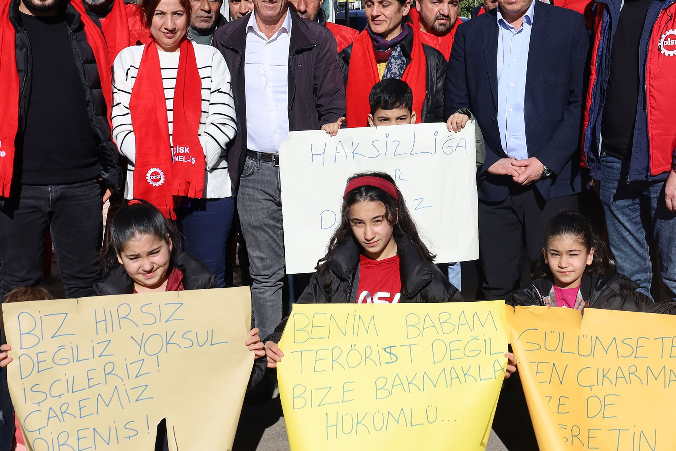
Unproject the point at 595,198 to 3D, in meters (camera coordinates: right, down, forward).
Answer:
(1.33, -0.14, 4.10)

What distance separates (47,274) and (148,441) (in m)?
1.80

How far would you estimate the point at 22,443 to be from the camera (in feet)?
10.9

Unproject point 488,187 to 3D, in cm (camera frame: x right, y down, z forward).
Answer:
(74, -19, 393)

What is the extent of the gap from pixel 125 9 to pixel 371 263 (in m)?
2.07

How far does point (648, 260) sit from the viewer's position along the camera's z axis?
375cm

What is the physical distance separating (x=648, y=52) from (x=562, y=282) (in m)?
1.08

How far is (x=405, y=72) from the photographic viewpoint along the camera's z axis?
435cm

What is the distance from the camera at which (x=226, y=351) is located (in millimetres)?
3216

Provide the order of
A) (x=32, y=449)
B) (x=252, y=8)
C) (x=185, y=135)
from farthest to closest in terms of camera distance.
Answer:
(x=252, y=8)
(x=185, y=135)
(x=32, y=449)

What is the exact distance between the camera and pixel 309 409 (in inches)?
126

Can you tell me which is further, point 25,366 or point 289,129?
point 289,129

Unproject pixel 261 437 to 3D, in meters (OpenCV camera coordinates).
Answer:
(-0.35, 0.97, 3.81)

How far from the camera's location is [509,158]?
12.6 ft

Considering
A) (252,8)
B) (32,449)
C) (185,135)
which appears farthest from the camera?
(252,8)

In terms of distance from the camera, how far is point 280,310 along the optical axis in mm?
4282

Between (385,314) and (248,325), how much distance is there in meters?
0.54

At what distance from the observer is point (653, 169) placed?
3.47 metres

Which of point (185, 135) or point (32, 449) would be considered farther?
point (185, 135)

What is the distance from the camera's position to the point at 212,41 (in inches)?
163

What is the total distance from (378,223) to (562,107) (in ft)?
3.48

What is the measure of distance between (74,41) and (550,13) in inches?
89.2

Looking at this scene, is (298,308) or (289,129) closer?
(298,308)
